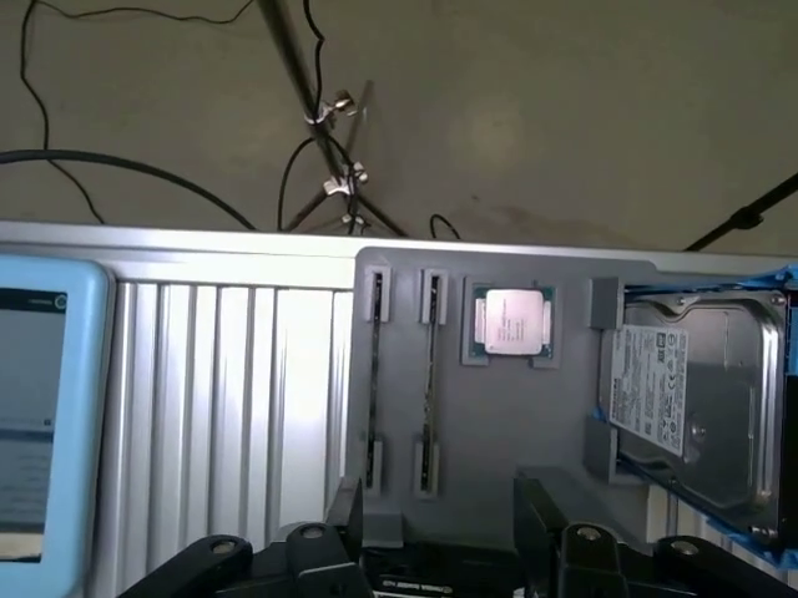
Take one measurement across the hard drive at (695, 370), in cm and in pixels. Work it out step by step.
Real size: about 10.1 cm
Edges: (694, 293), (698, 509)
Size in pixels = sqrt((698 - 694)^2 + (509 - 293)^2) = 216 px
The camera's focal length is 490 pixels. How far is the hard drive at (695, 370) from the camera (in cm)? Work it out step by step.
Depth = focal length * real size / size in pixels = 490 * 10.1 / 216 = 22.9 cm
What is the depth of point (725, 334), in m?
0.212
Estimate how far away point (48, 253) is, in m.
0.323
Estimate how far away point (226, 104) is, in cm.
117.2
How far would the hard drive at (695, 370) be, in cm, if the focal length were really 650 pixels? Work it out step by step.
Depth = focal length * real size / size in pixels = 650 * 10.1 / 216 = 30.4 cm
